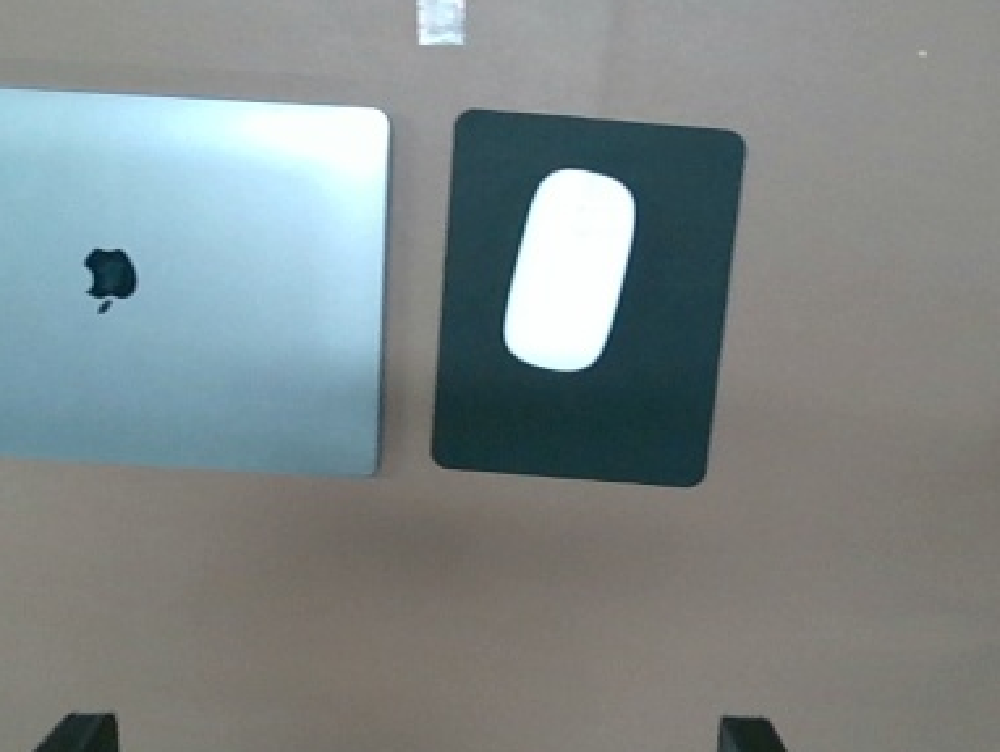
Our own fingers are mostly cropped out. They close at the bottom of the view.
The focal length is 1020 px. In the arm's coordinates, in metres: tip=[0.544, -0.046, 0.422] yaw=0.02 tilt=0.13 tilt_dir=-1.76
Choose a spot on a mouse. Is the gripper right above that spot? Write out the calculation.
Mouse: pixel (577, 229)
Where the gripper would land: (485, 308)
Error right in the image ≈ 0.053 m
Error up in the image ≈ 0.045 m
Image right, in the arm's axes = (cos(yaw), sin(yaw)) = (cos(0.02), sin(0.02)) = (1.000, 0.020)
Image up, in the arm's axes = (-sin(yaw), cos(yaw)) = (-0.020, 1.000)
Move = error right * image right + error up * image up = 0.053 * (1.000, 0.020) + 0.045 * (-0.020, 1.000) = (0.052, 0.046) m
Goal = tip + move = (0.544, -0.046) + (0.052, 0.046) = (0.596, 0.000) m
Distance to move = sqrt(0.052^2 + 0.046^2) = 0.069 m
Lined up (within 0.02 m)? 0.069 >= 0.02, so no
